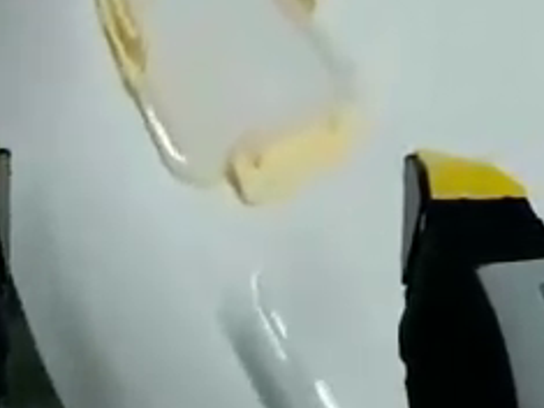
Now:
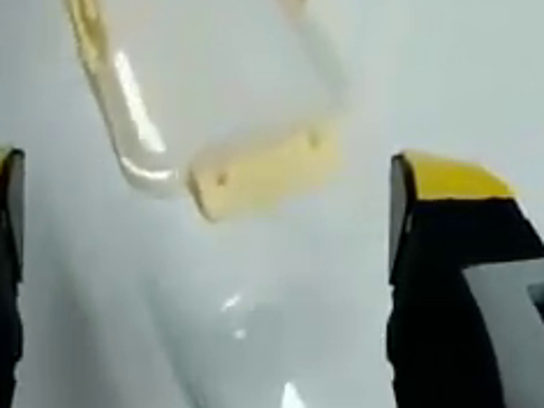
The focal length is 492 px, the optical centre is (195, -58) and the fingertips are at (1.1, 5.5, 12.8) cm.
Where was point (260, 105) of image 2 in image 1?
[282, 103]
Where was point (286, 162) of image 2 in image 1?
[311, 147]
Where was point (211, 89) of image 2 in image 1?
[237, 91]
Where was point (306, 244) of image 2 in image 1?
[334, 218]
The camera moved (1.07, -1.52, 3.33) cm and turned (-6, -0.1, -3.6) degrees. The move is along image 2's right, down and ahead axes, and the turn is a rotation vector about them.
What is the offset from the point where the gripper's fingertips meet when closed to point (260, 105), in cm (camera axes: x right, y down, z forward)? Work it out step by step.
Match in image 1: (282, 103)
Lens distortion: small
Without the rotation = (282, 103) rotated by (6, 0.1, 3.6) degrees = (272, 53)
Parallax in y = 53 − 105 = -52 px
Pixels from centre = 53 − (-58) = 111 px
Depth = (focal length × move down − pixels from centre × move ahead) ÷ parallax = (492 × (-1.52) − 111 × 3.33) ÷ (-52) = (-747.84 − 369.63) ÷ (-52) = -1117.47 ÷ (-52) = 21.5 cm
Right of the camera ≈ 3.0 cm
Down from the camera ≈ 7.5 cm
From the fingertips = (right, down, depth) − fingertips = (3.0, 7.5, 21.5) − (1.1, 5.5, 12.8) = (1.9, 2.0, 8.7) cm
Would the fingertips close on that exact spot? no
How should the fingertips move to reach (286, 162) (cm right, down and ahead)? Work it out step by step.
Match in image 1: (311, 147)
Lens distortion: large, but it has little effect on this depth
Without the rotation = (311, 147) rotated by (6, 0.1, 3.6) degrees = (297, 95)
Parallax in y = 95 − 162 = -67 px
Pixels from centre = 95 − (-58) = 153 px
Depth = (focal length × move down − pixels from centre × move ahead) ÷ parallax = (492 × (-1.52) − 153 × 3.33) ÷ (-67) = (-747.84 − 509.49) ÷ (-67) = -1257.33 ÷ (-67) = 18.8 cm
Right of the camera ≈ 3.8 cm
Down from the camera ≈ 9.2 cm
From the fingertips = (right, down, depth) − fingertips = (3.8, 9.2, 18.8) − (1.1, 5.5, 12.8) = (2.7, 3.7, 6.0) cm
Would the fingertips close on that exact spot? no
